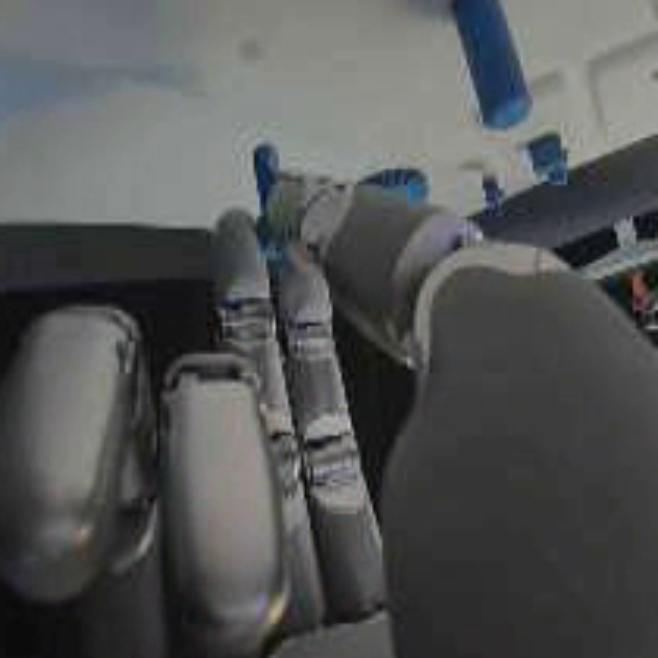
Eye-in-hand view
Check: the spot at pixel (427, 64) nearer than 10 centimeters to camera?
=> No.
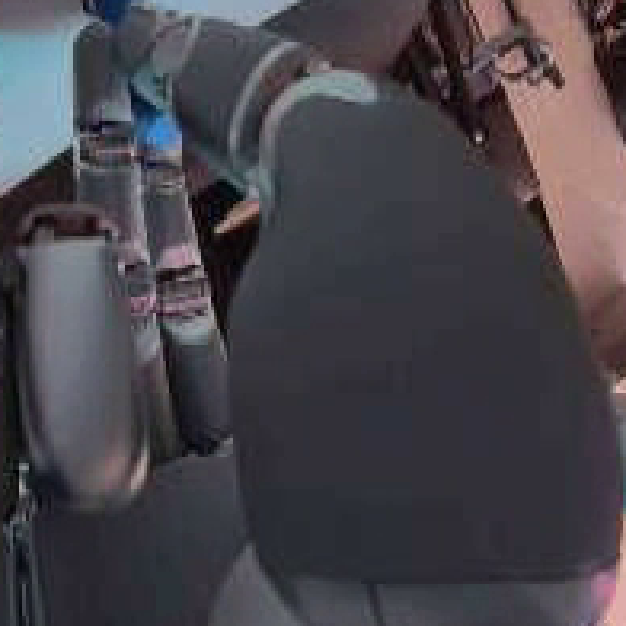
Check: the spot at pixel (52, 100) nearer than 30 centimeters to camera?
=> Yes.
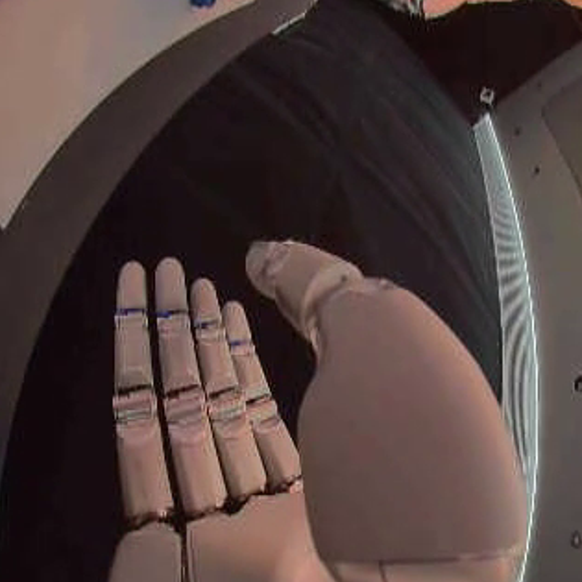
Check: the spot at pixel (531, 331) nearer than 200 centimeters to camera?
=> Yes.
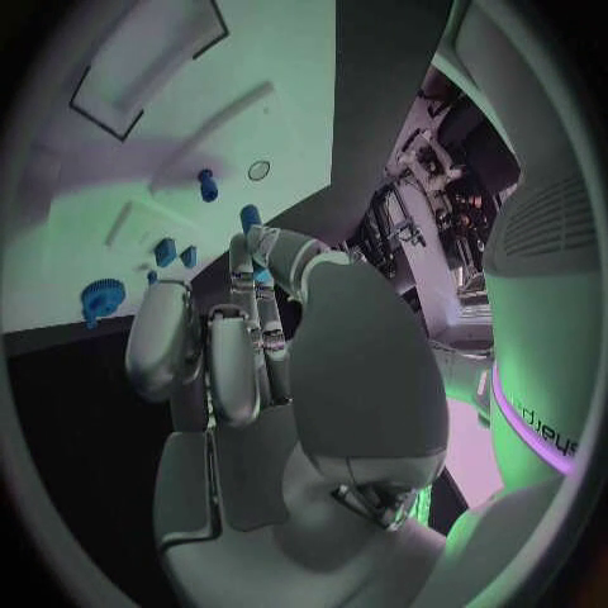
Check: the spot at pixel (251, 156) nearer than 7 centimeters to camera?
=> No.
